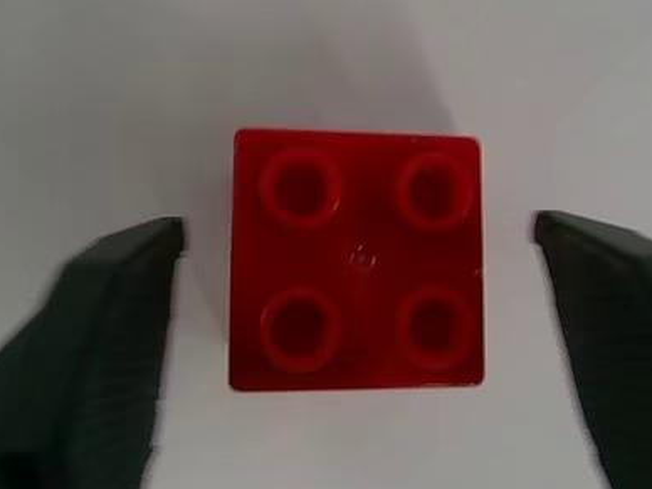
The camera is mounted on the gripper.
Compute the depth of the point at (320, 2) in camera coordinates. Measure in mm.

Approximately 122 millimetres.

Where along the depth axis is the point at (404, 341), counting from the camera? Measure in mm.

93 millimetres, roughly.

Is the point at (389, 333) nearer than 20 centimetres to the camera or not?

Yes

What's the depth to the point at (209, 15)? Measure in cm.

It's about 11.8 centimetres away.

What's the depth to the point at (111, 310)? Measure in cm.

The point at (111, 310) sits about 7.1 centimetres away.

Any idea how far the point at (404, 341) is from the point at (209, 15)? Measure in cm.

Around 6.9 centimetres.

